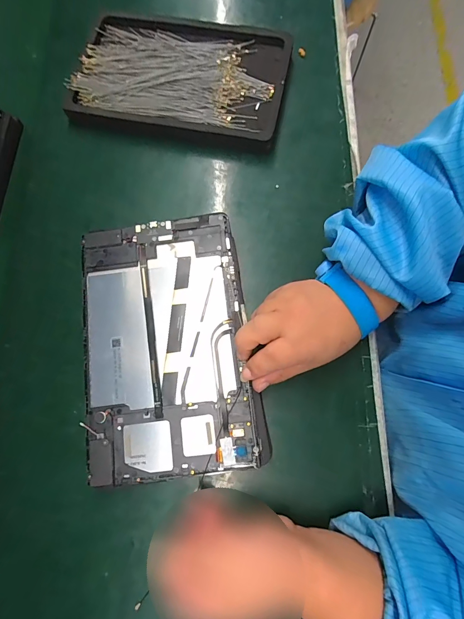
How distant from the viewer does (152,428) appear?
0.277 metres

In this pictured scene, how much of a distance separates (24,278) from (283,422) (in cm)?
31.4

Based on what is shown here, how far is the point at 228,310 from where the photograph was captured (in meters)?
0.303

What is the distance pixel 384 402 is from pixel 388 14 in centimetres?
170.2

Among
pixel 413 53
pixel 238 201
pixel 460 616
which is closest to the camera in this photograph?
pixel 460 616

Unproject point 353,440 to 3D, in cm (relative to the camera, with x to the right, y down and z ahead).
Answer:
(11.3, 12.3, 29.5)

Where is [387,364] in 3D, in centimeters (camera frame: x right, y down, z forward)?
(15.0, 5.4, 31.1)

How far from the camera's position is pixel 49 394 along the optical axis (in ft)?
1.024

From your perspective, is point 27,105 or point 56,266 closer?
point 56,266

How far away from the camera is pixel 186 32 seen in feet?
1.339

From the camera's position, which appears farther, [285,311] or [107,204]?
[107,204]

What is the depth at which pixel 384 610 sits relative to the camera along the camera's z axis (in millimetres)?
200

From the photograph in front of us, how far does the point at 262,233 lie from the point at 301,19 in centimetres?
31.5

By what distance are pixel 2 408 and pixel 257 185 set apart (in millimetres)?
354

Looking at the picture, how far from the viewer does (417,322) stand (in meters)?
0.285

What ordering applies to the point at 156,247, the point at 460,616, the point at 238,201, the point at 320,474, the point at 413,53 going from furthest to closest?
1. the point at 413,53
2. the point at 238,201
3. the point at 156,247
4. the point at 320,474
5. the point at 460,616

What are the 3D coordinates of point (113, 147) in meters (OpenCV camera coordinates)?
(-0.138, -0.187, 0.378)

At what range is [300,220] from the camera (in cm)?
35.5

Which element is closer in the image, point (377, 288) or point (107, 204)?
point (377, 288)

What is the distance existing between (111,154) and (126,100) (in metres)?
0.066

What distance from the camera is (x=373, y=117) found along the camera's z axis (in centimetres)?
131.5

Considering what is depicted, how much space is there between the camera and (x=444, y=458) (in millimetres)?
230

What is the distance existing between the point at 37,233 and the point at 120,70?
217 mm
